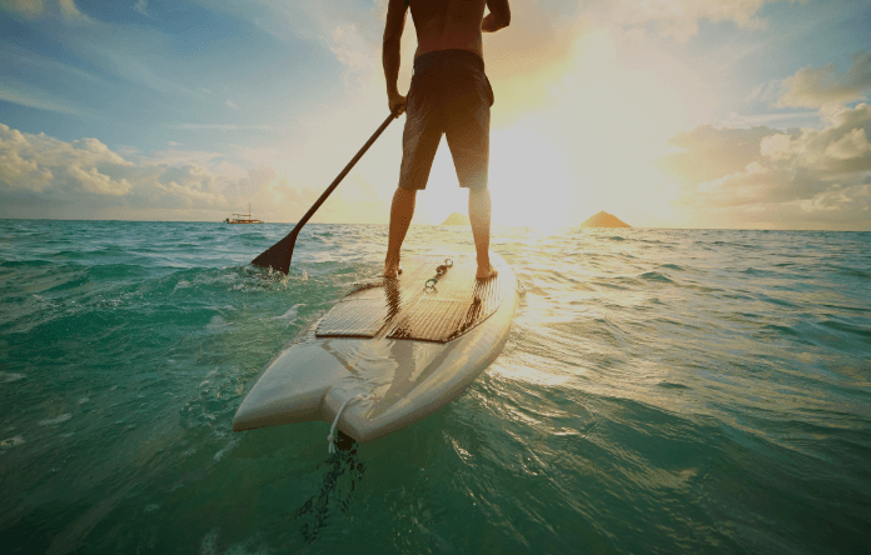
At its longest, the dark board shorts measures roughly 0.54 m.
